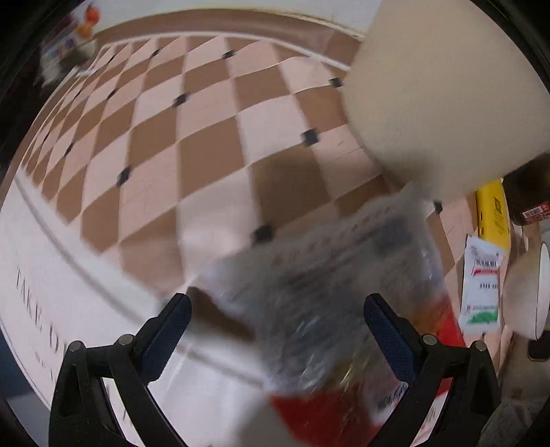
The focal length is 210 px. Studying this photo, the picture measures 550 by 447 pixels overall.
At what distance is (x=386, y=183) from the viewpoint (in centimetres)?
15.1

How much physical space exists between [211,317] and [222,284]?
0.078ft

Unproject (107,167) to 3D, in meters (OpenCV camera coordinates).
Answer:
(-0.161, -0.061, 0.146)

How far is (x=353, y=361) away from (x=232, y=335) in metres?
0.080

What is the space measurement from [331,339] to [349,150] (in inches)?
5.69

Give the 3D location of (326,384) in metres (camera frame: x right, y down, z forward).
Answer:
(0.033, 0.098, 0.106)

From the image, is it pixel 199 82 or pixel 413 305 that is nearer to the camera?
pixel 413 305

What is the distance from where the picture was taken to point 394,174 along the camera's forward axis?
14.9 centimetres

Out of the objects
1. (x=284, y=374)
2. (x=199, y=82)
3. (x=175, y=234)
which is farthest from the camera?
(x=199, y=82)

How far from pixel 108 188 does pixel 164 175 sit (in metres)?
0.061

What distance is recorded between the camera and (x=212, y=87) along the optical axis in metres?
0.172

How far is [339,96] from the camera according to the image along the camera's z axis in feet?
0.576

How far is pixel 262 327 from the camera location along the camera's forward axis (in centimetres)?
11.6

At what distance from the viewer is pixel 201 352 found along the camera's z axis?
11.5 cm

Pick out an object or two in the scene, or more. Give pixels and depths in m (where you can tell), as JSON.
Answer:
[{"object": "red snack bag", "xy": [320, 409], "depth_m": 0.100}, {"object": "checkered tablecloth", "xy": [165, 144], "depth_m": 0.153}, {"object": "clear plastic wrapper", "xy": [320, 285]}]

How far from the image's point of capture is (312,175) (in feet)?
0.492

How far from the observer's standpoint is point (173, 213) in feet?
0.454

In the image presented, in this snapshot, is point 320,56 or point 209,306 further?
point 320,56
